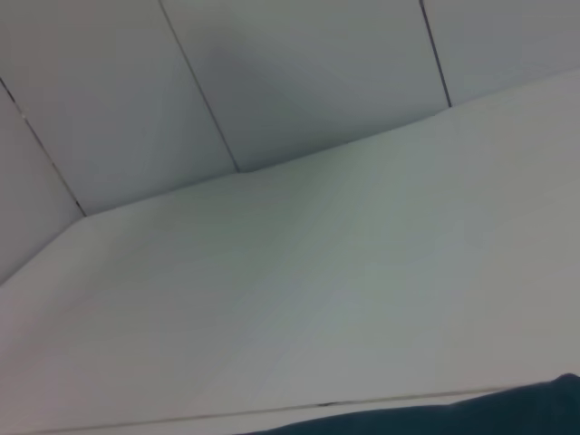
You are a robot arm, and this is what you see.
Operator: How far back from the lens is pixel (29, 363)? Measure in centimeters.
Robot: roughly 66.1 centimeters
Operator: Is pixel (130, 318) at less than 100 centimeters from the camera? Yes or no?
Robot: yes
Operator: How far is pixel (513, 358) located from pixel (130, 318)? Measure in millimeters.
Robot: roughly 445 millimeters
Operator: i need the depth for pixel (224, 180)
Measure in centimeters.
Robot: roughly 101.4 centimeters
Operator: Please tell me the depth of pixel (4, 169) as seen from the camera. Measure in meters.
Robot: roughly 1.024 meters
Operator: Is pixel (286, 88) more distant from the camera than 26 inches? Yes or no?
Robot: yes
